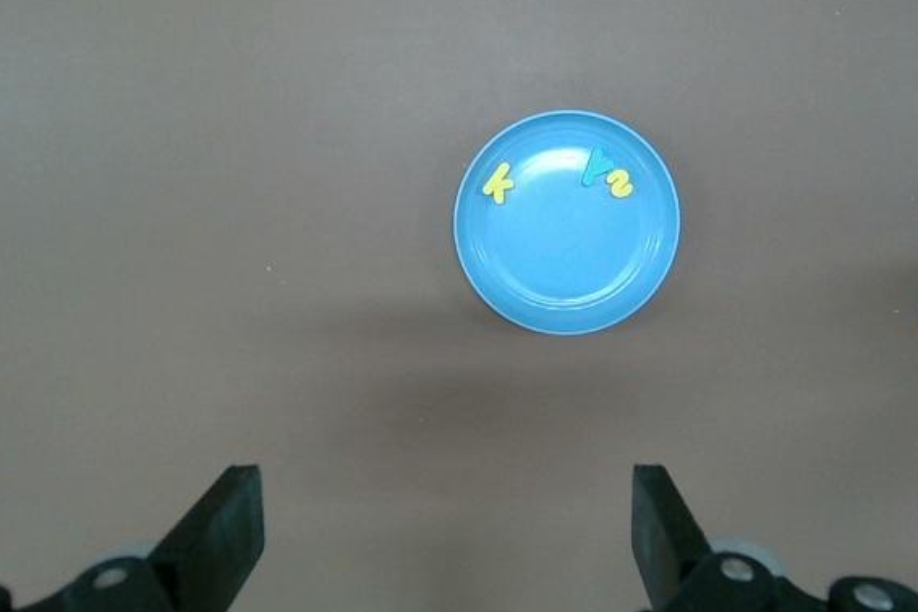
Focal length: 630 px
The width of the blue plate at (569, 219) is 19.7 centimetres.
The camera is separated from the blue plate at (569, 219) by 56.3 centimetres.
